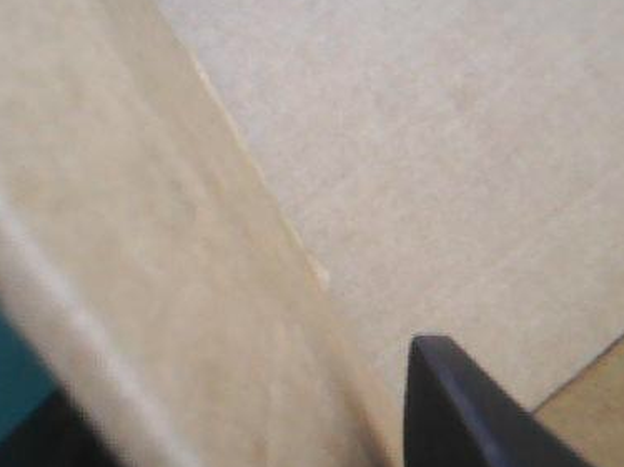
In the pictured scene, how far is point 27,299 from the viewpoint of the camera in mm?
61

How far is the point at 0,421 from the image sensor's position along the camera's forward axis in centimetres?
22.1

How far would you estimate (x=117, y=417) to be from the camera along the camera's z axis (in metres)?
0.065

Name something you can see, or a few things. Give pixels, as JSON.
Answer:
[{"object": "thick wall", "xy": [128, 253]}]

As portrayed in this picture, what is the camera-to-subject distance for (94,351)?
0.063 meters

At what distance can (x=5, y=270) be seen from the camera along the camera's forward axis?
6.0 centimetres

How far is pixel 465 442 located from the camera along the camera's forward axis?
93 mm

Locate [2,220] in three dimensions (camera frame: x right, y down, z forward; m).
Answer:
(-0.023, -0.001, 0.060)

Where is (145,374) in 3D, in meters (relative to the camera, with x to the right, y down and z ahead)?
(-0.014, 0.011, 0.067)

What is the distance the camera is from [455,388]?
100 mm

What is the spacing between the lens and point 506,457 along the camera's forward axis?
8.6 centimetres
